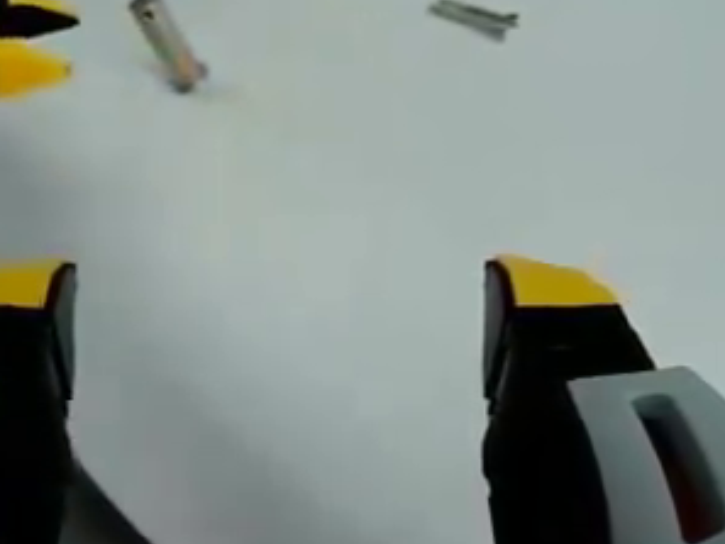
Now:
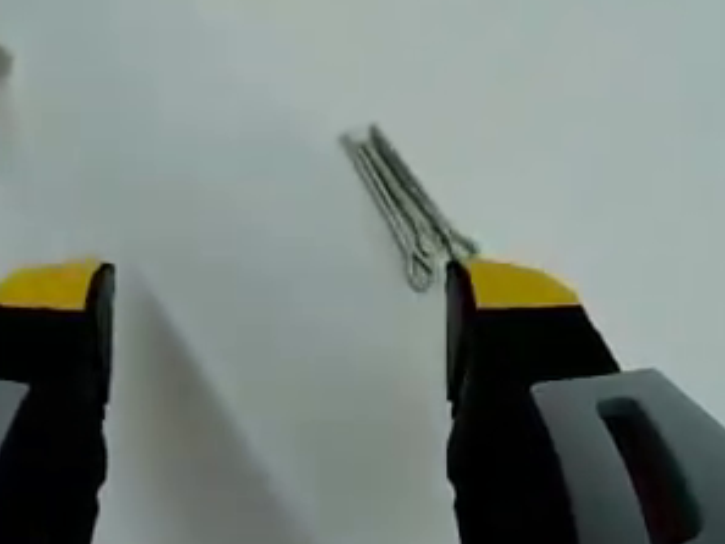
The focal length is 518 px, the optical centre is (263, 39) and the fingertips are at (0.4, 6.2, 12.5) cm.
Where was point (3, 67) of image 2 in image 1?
[203, 74]
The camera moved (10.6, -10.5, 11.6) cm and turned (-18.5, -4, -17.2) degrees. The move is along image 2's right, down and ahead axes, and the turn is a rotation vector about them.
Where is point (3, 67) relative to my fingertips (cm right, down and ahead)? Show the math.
In image 1: (203, 74)
Lens distortion: too large to triangulate
Depth by eye ≈ 20.0 cm
Right of the camera ≈ -11.0 cm
Down from the camera ≈ 1.2 cm
Offset = (right, down, depth) − fingertips = (-11.0, 1.2, 20.0) − (0.4, 6.2, 12.5) = (-11.4, -5.0, 7.5) cm
Would the fingertips close on that exact spot? no
